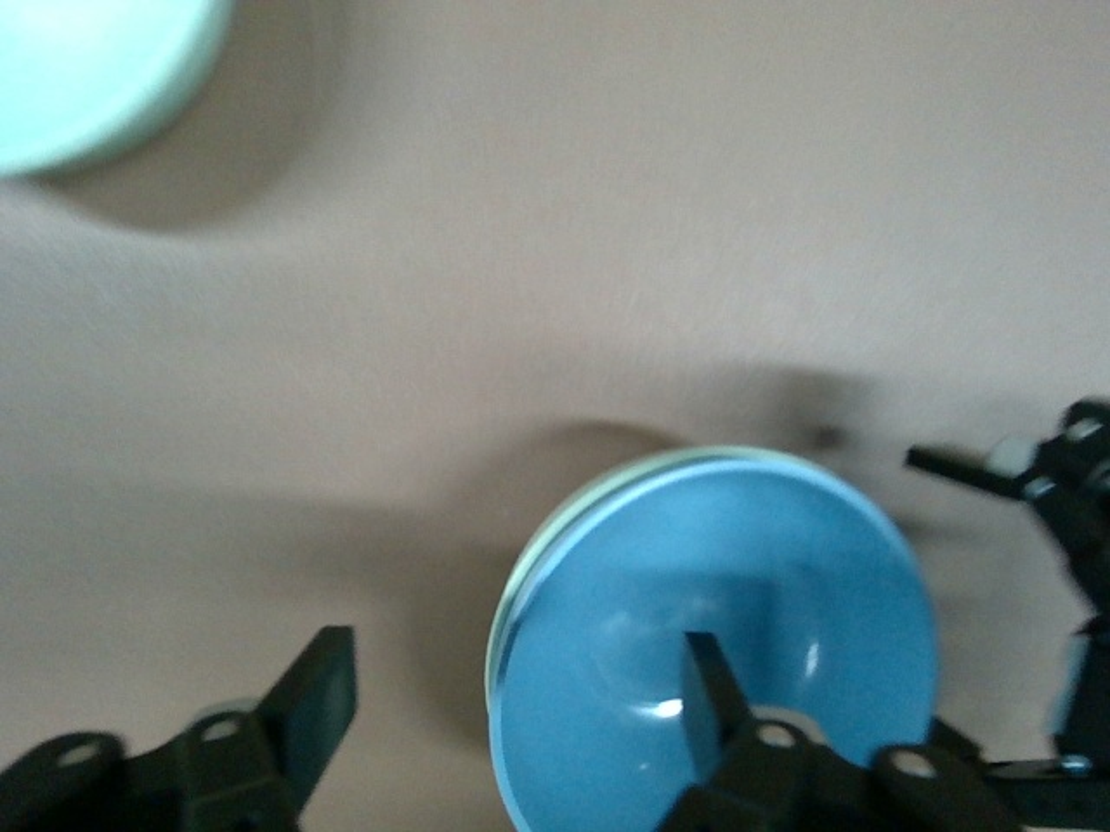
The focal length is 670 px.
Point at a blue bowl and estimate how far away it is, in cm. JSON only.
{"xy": [741, 545], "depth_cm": 22.3}
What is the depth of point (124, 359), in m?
0.215
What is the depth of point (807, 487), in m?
0.199
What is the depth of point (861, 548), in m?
0.205
